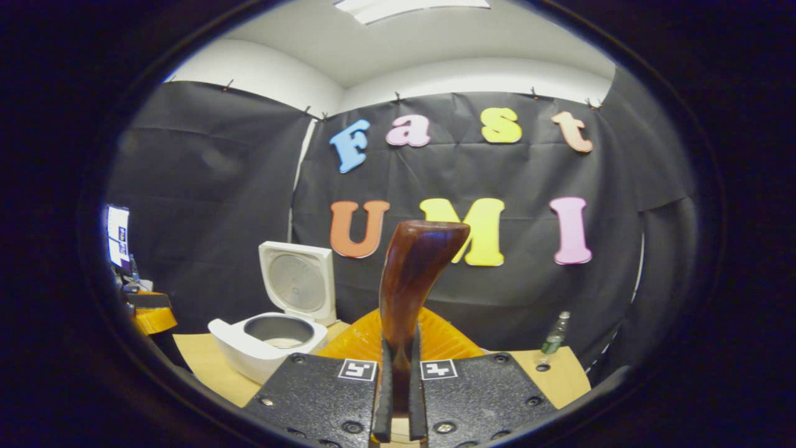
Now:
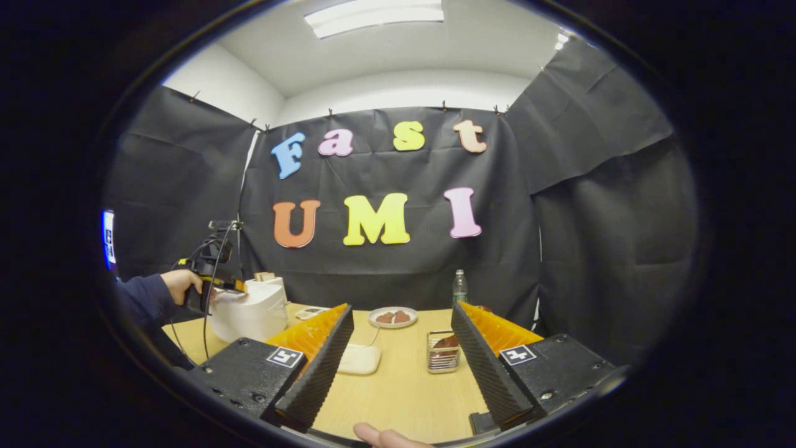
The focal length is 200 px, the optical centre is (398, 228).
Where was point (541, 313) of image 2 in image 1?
[610, 354]
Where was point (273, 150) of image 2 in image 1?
[332, 140]
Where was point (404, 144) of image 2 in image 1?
[496, 135]
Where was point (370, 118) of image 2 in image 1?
[448, 103]
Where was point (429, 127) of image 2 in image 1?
[523, 116]
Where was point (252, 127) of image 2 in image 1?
[306, 115]
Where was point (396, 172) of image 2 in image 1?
[488, 170]
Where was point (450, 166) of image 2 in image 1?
[555, 167]
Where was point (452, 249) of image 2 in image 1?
[553, 279]
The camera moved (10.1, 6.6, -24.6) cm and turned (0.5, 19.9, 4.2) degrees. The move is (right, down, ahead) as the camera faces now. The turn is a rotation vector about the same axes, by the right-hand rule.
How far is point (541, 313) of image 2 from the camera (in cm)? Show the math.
Same point in image 1: (610, 354)
Lens distortion: too large to triangulate
Depth ≈ 82.8 cm
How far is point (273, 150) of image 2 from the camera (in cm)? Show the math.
Same point in image 1: (332, 140)
Lens distortion: too large to triangulate
Depth ≈ 108.7 cm
